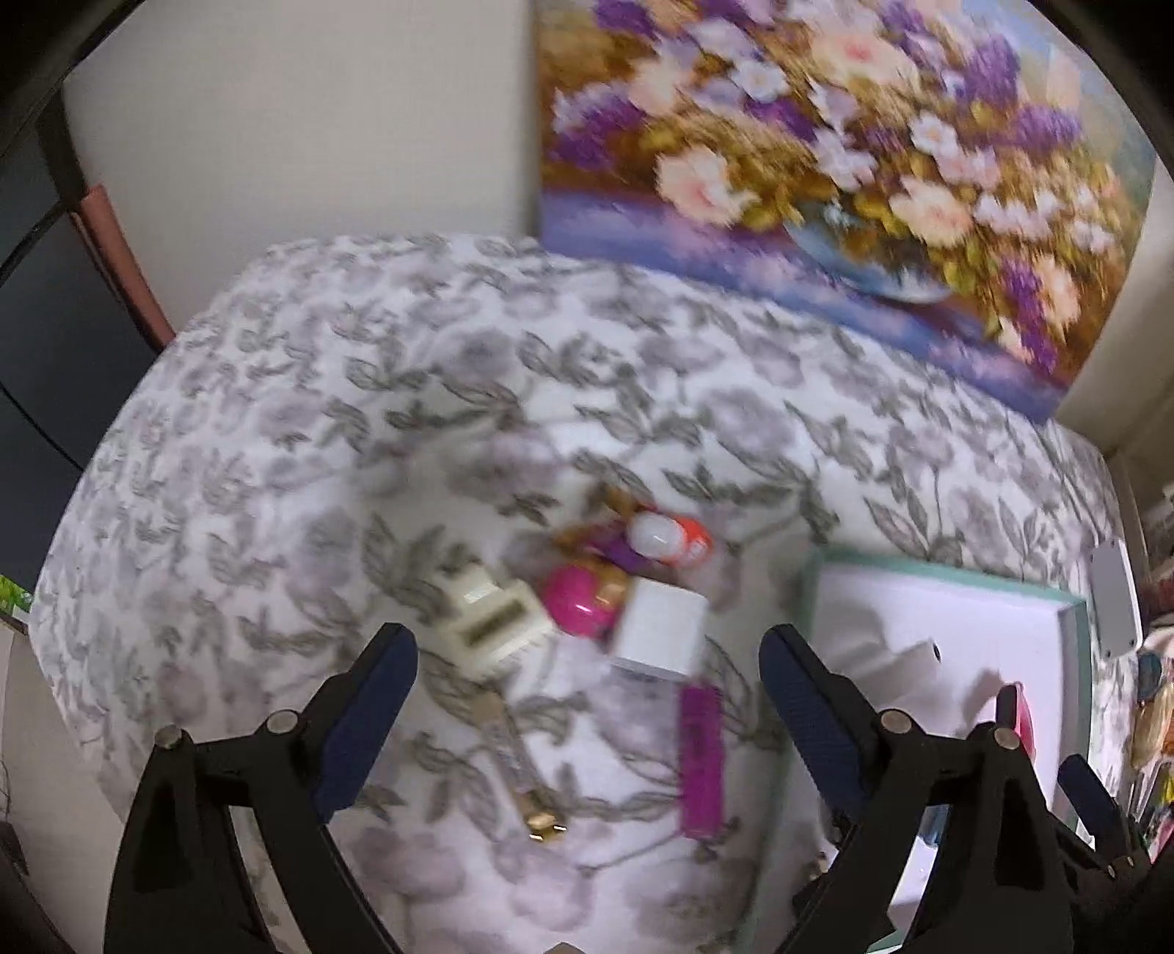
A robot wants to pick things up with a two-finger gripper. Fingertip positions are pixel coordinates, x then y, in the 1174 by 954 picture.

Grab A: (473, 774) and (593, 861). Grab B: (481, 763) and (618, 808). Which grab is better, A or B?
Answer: A

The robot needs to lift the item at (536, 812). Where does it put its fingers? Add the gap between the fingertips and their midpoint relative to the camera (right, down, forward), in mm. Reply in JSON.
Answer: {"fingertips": [[508, 827], [571, 793]], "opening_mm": 37, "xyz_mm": [-22, 150, 184]}

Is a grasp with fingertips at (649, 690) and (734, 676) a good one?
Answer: No

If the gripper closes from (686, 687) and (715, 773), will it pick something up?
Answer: No

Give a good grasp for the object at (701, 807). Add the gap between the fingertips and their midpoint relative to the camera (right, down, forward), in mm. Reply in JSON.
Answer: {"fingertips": [[659, 766], [743, 758]], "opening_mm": 45, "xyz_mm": [59, 130, 195]}

